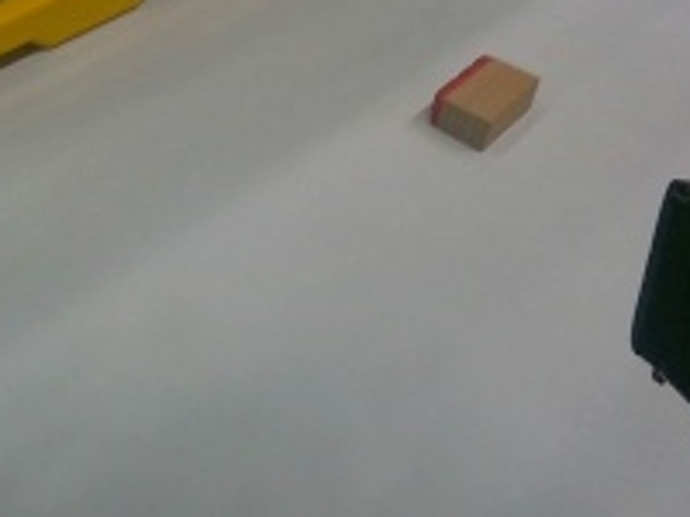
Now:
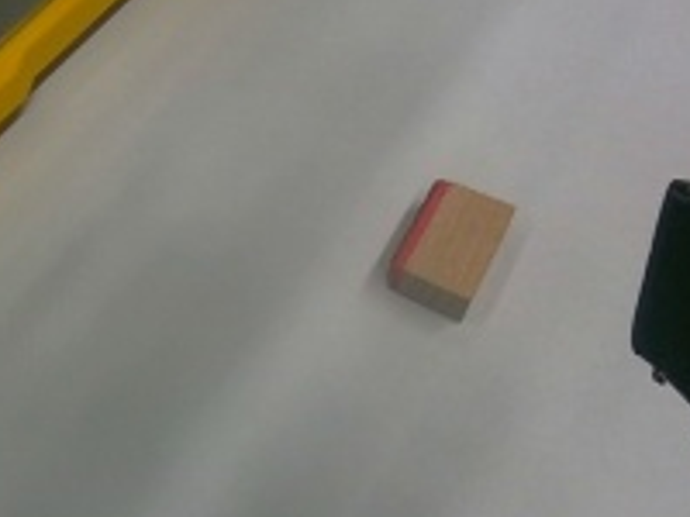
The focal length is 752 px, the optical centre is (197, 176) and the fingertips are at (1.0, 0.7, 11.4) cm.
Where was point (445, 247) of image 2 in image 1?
[480, 91]
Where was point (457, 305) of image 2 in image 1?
[480, 129]
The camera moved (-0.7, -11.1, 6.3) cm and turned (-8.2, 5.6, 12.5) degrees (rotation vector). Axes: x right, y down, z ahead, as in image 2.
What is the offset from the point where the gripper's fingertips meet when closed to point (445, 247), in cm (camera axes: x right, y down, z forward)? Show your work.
Same point in image 1: (480, 91)
Lens distortion: small
Corrected for the turn = (480, 91) rotated by (8.2, -5.6, -12.5) degrees = (370, -68)
Shift in y = -68 - 247 = -315 px
Pixels from centre = -68 - 176 = -244 px
Depth = (focal length · move down - pixels from centre · move ahead) / shift = (752 · (-11.1) - (-244) · 6.3) / (-315) = (-8347.2 - (-1537.2)) / (-315) = -6810 / (-315) = 21.6 cm
Right of the camera = (x - centre x) · depth / focal length = (445 - 197) · 21.6 / 752 = 7.1 cm
Down from the camera = (y - centre y) · depth / focal length = (247 - 176) · 21.6 / 752 = 2.0 cm
Offset = (right, down, depth) - fingertips = (7.1, 2.0, 21.6) - (1.0, 0.7, 11.4) = (6.1, 1.3, 10.2) cm
Between the fingers? no
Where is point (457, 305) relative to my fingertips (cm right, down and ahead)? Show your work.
Same point in image 1: (480, 129)
Lens distortion: small
Corrected for the turn = (480, 129) rotated by (8.2, -5.6, -12.5) degrees = (377, -29)
Shift in y = -29 - 305 = -334 px
Pixels from centre = -29 - 176 = -205 px
Depth = (focal length · move down - pixels from centre · move ahead) / shift = (752 · (-11.1) - (-205) · 6.3) / (-334) = (-8347.2 - (-1291.5)) / (-334) = -7055.7 / (-334) = 21.1 cm
Right of the camera = (x - centre x) · depth / focal length = (457 - 197) · 21.1 / 752 = 7.3 cm
Down from the camera = (y - centre y) · depth / focal length = (305 - 176) · 21.1 / 752 = 3.6 cm
Offset = (right, down, depth) - fingertips = (7.3, 3.6, 21.1) - (1.0, 0.7, 11.4) = (6.3, 2.9, 9.7) cm
Between the fingers? no
